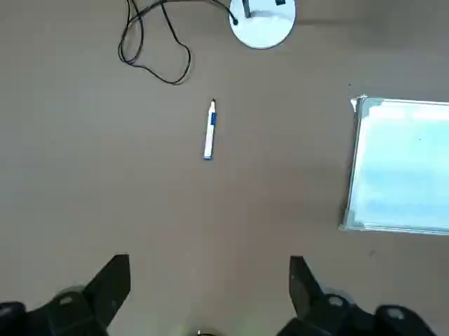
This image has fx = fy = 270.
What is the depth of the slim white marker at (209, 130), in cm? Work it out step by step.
Actual size ~ 13.5 cm
Edges: (207, 159), (213, 99)
Size in pixels = sqrt((213 - 207)**2 + (159 - 99)**2) = 60 px
Depth = focal length * actual size / size in pixels = 270 * 13.5 / 60 = 60.8 cm
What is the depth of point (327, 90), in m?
0.594
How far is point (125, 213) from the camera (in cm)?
65.5
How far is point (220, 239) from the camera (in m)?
0.650
